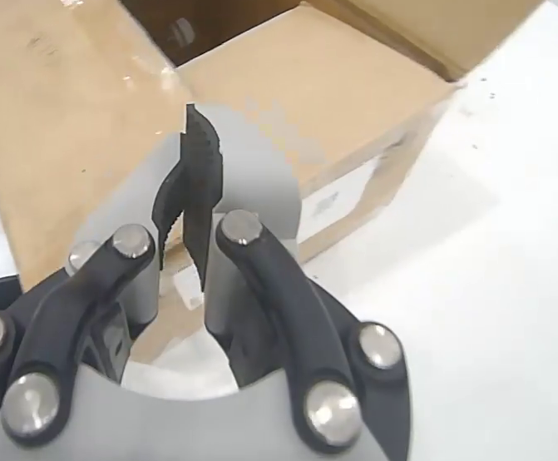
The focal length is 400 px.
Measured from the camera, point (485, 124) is 0.399 m away.
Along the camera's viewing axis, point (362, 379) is 0.076 m out.
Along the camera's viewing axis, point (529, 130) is 0.397 m out.
